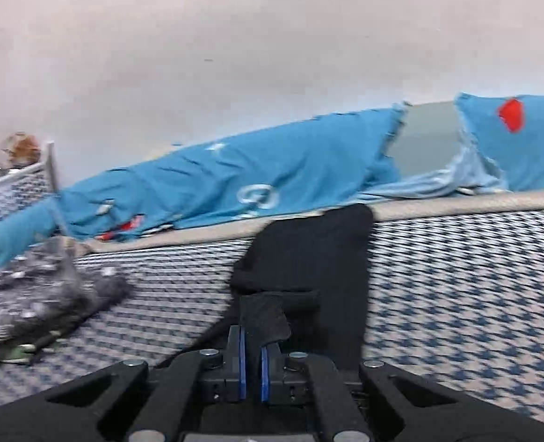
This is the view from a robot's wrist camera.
The picture puts the spot at pixel x=255, y=24 at a depth of 0.628 m.
The spot at pixel x=490, y=318 appears at a camera distance of 0.275 m.
The z-distance from the camera to the spot at pixel x=22, y=119 is 0.928 m.
The picture puts the spot at pixel x=120, y=105 at a depth of 0.796 m.
Looking through the camera, the spot at pixel x=333, y=113 is about 0.603 m away.
